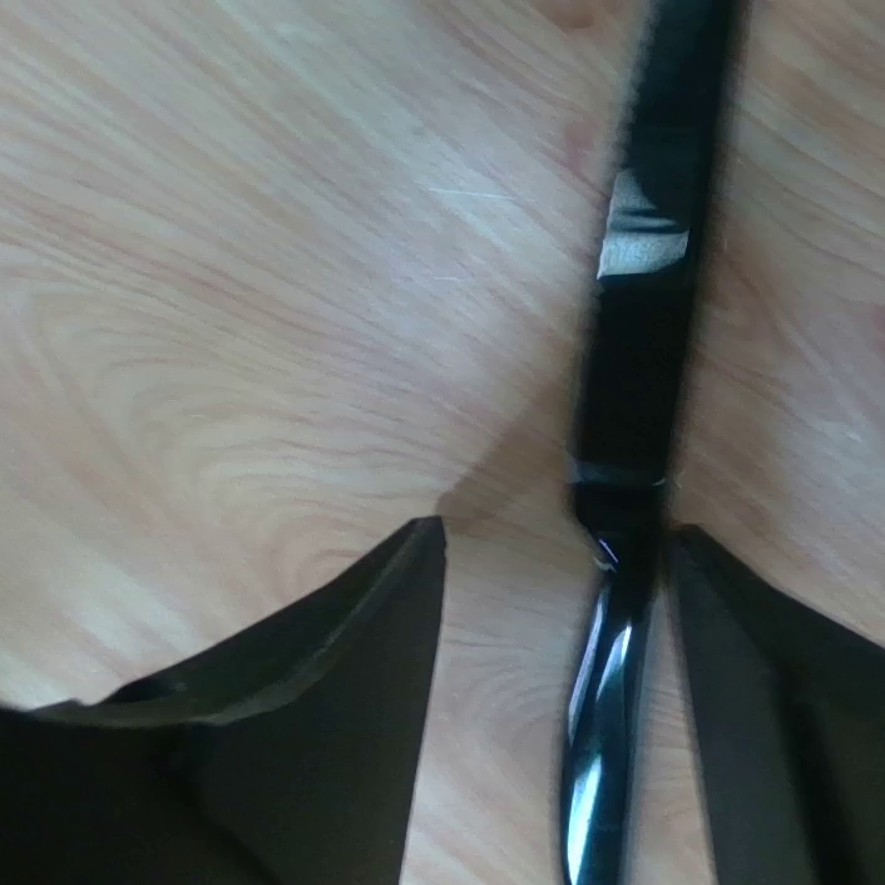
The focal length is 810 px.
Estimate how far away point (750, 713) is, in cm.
8.9
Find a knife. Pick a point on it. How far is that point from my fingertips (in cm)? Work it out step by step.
Where the fingertips would meet: pixel (557, 541), depth: about 14.9 cm
Knife: pixel (641, 359), depth: about 14.1 cm
Ahead = object depth - fingertip depth = 14.1 - 14.9 = -0.8 cm
Right of the fingertips: about 1.4 cm
Down from the fingertips: about -3.3 cm
Distance = sqrt(ahead^2 + right^2 + down^2) = sqrt((-0.8)^2 + 1.4^2 + (-3.3)^2) = 3.7 cm
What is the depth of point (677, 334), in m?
0.138
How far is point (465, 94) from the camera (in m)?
0.132
